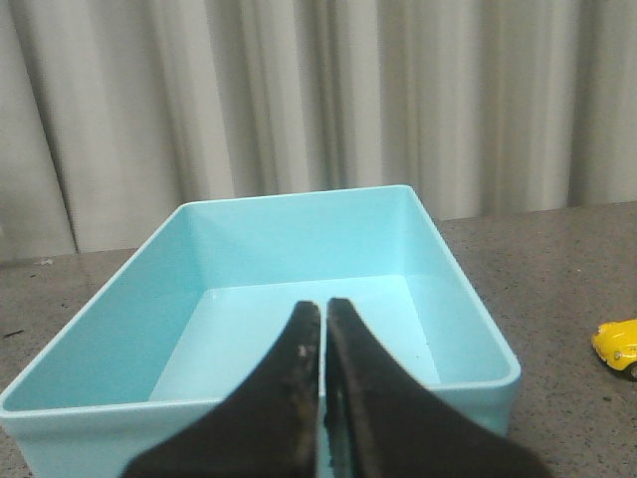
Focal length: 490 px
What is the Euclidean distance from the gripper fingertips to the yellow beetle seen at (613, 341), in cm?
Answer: 34.3 centimetres.
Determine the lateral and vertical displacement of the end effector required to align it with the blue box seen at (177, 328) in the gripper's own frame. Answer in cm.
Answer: 12.3 centimetres to the left and 17.5 centimetres down.
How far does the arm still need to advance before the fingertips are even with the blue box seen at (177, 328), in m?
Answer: 0.285 metres.
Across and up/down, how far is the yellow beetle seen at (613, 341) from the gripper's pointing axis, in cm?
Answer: 22.4 centimetres to the right and 14.4 centimetres down.
